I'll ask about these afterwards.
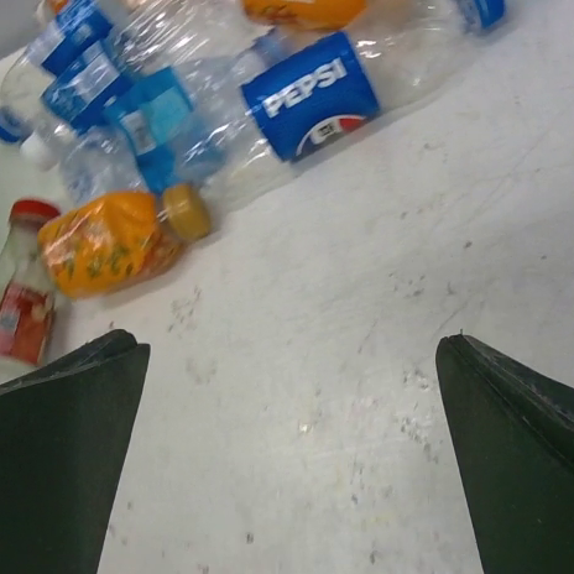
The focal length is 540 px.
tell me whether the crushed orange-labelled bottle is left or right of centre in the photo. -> left
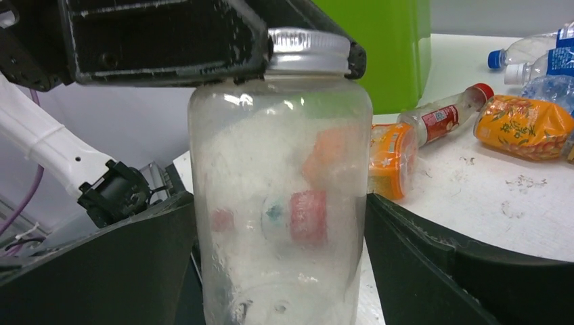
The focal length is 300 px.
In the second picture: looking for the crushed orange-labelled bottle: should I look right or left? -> right
